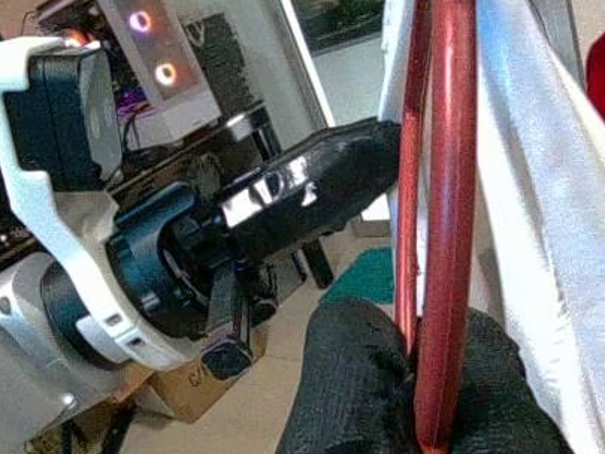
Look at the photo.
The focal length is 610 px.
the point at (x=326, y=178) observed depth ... 210 millimeters
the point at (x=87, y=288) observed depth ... 208 millimeters
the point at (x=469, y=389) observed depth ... 66 millimeters
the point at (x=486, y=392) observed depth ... 66 millimeters
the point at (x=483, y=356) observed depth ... 74 millimeters
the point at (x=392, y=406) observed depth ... 63 millimeters
